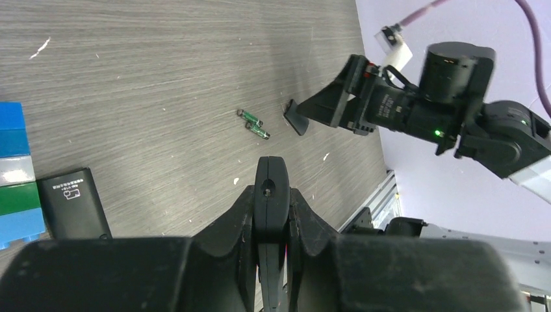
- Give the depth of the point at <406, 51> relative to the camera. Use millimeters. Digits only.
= 389
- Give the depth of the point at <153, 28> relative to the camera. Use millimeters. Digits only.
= 308
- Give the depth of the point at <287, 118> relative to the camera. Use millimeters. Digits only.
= 469
